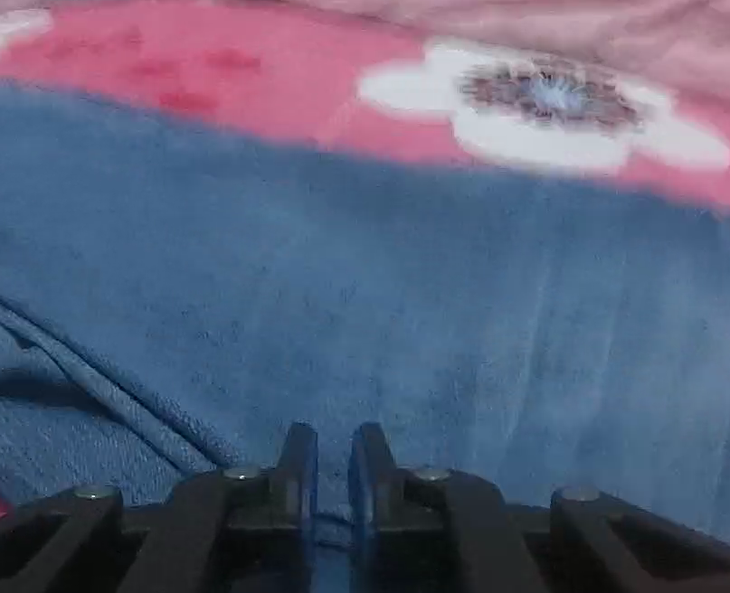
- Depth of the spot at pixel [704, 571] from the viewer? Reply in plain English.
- The spot at pixel [704, 571] has a depth from the camera of 6.9 centimeters.
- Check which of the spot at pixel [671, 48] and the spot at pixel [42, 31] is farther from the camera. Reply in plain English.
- Given the spot at pixel [671, 48] and the spot at pixel [42, 31], the farther one from the lens is the spot at pixel [42, 31].
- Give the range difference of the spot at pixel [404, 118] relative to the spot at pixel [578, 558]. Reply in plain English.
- The distance from the camera to the spot at pixel [404, 118] minus the distance to the spot at pixel [578, 558] comes out to 30.6 centimeters.
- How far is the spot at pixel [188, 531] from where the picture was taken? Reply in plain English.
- Relative to the camera, the spot at pixel [188, 531] sits at a depth of 7.7 centimeters.
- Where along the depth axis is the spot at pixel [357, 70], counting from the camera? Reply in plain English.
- In this image, the depth of the spot at pixel [357, 70] is roughly 45.9 centimeters.
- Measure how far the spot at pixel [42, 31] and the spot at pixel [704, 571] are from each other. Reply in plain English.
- Measured in 3D, the distance from the spot at pixel [42, 31] to the spot at pixel [704, 571] is 71.5 centimeters.
